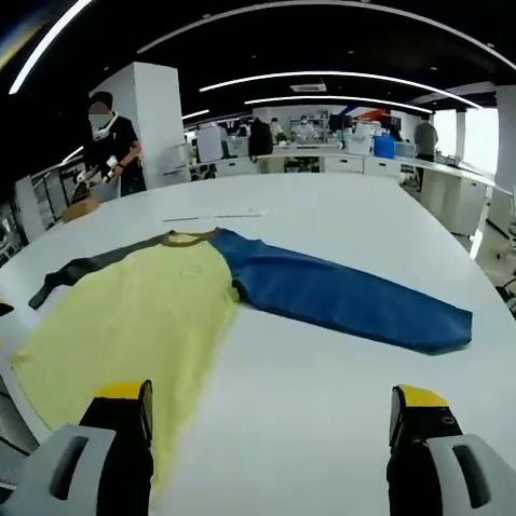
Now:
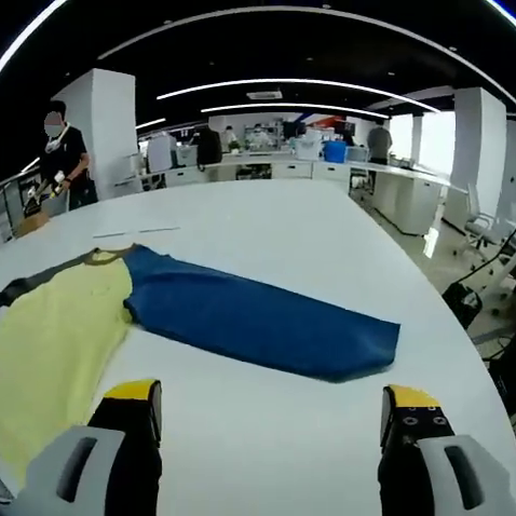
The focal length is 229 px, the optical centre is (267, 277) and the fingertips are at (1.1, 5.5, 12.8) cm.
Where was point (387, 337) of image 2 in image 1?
[464, 321]
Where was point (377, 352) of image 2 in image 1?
[458, 332]
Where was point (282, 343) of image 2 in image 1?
[387, 322]
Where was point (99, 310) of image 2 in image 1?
[196, 290]
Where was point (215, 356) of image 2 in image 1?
[332, 333]
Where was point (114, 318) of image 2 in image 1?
[222, 298]
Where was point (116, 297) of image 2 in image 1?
[213, 278]
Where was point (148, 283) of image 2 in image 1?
[250, 265]
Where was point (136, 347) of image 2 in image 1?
[246, 325]
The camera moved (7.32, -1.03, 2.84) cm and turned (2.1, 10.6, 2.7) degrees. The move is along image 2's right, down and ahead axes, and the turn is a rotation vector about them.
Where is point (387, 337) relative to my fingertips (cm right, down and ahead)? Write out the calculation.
Match in image 1: (464, 321)
Lens distortion: too large to triangulate
Estimated depth: about 19.7 cm
Right of the camera: about 11.8 cm
Down from the camera: about 5.8 cm
From the fingertips = (right, down, depth) - fingertips = (11.8, 5.8, 19.7) - (1.1, 5.5, 12.8) = (10.7, 0.3, 6.9) cm
Between the fingers? no
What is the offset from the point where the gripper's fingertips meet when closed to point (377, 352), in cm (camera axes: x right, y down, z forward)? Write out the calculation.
Match in image 1: (458, 332)
Lens distortion: too large to triangulate
Estimated depth: about 18.3 cm
Right of the camera: about 9.9 cm
Down from the camera: about 6.8 cm
From the fingertips = (right, down, depth) - fingertips = (9.9, 6.8, 18.3) - (1.1, 5.5, 12.8) = (8.8, 1.3, 5.5) cm
Between the fingers? no
